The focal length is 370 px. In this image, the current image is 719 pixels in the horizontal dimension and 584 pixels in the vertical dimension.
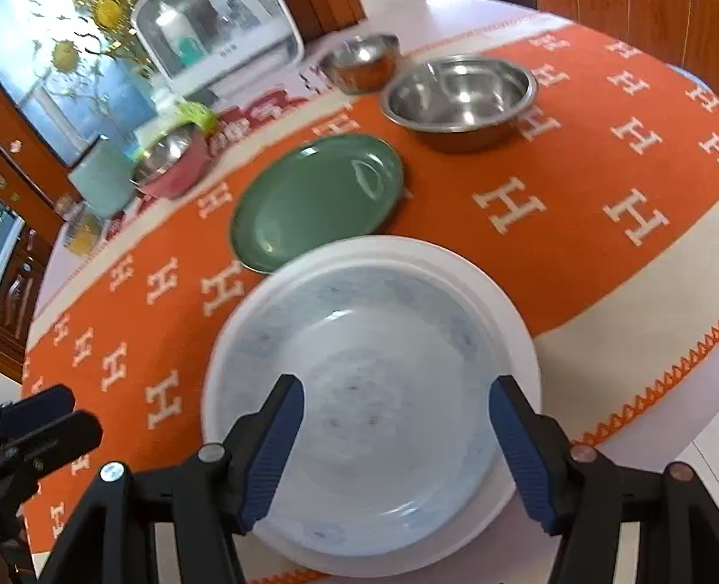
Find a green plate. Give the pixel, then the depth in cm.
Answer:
[318,201], 33.3 cm

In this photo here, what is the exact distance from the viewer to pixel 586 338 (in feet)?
0.636

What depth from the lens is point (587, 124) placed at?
0.919 ft

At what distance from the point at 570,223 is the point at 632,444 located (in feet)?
0.543

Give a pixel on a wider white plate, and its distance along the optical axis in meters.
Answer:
(518, 329), 0.195 meters

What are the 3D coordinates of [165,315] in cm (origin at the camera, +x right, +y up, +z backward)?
(-20.4, -2.5, -34.2)

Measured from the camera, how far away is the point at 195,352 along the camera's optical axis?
301mm

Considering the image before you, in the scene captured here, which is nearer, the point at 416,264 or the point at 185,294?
the point at 416,264

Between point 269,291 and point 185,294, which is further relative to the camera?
point 185,294

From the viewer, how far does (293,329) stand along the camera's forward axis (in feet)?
0.839

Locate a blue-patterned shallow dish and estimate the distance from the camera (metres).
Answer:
(371, 353), 0.232 metres

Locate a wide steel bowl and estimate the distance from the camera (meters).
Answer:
[459, 95], 0.341 meters

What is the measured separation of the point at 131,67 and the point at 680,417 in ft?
3.238

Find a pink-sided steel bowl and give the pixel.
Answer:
(173, 163)

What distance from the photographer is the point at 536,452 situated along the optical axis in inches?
2.86

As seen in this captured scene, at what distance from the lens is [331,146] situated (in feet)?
1.180

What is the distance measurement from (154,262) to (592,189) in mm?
476

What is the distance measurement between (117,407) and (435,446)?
0.323 metres

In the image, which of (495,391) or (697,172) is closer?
(495,391)

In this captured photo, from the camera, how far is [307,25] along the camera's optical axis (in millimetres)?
634

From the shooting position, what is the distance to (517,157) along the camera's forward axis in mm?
288

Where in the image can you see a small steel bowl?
(363, 56)

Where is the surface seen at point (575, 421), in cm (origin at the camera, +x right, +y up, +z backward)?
(12.3, -7.7, -17.3)
